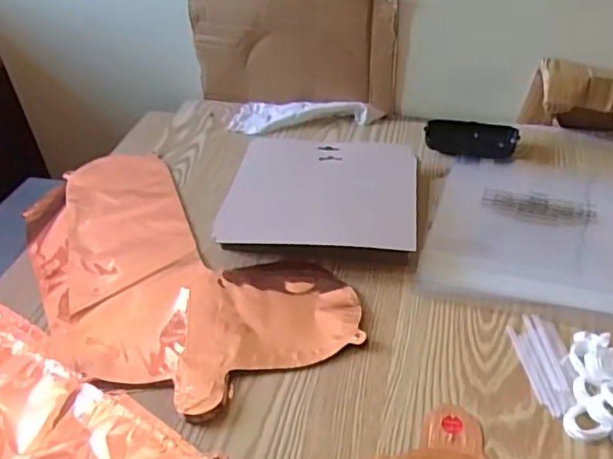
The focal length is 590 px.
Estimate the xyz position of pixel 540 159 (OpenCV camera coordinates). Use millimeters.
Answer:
(289, -86, 726)

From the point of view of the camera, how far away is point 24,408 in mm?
471

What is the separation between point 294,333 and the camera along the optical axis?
517 millimetres

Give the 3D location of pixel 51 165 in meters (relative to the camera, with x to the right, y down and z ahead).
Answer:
(-0.479, -0.121, 1.120)

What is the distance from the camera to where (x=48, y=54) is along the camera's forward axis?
1.076 m

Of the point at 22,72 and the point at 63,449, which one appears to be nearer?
the point at 63,449

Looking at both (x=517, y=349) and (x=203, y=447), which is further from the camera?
(x=517, y=349)

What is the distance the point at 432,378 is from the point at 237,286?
20.2 cm

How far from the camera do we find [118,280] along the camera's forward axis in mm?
590

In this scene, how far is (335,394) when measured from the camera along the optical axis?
0.471 m

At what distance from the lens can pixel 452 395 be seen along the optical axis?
0.461 metres

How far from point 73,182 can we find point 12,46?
444 mm

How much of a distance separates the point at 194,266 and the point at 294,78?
366 mm

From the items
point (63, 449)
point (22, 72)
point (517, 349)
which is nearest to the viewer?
point (63, 449)

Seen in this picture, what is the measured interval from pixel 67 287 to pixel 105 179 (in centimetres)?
19.3

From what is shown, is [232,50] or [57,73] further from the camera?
[57,73]

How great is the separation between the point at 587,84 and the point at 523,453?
18.77 inches

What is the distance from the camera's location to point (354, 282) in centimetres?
56.8

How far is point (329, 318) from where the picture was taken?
1.723 feet

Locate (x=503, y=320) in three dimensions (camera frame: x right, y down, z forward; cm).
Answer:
(17.3, 8.0, 51.7)

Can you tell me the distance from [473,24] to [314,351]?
0.488 metres

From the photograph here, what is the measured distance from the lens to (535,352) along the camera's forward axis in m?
0.482

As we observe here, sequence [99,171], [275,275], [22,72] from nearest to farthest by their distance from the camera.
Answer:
1. [275,275]
2. [99,171]
3. [22,72]
